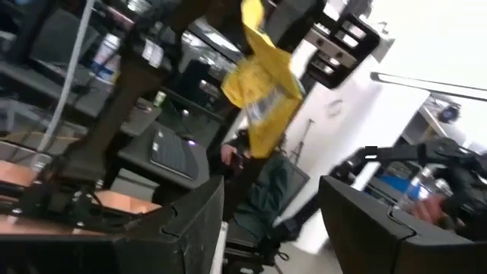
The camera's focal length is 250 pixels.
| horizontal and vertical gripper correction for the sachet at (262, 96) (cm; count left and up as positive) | [0, 4] |
